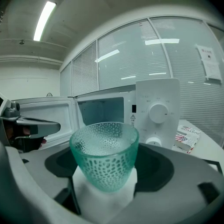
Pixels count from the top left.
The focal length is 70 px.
> Where along the depth axis is the spot at (x=98, y=81), counting from the camera? A rough figure will do.
110cm.
> What's the camera's distance to the control panel at pixel (x=159, y=113)? A rough figure will do.
11cm.
> Estimate depth: the spot at (x=84, y=72). A rough figure will do.
128cm.
> in the picture how much farther away the spot at (x=55, y=81) is than the spot at (x=103, y=107)
A rough figure will do.
147cm.
> I'd like the distance from the camera to the spot at (x=65, y=133). A rough figure will do.
30cm.
> Work out how far the spot at (x=161, y=141) is from the camera's viewpoint. A rough figure will do.
13cm.
> Tell me the distance from the camera to the spot at (x=105, y=72). A rough figure will do.
101cm.
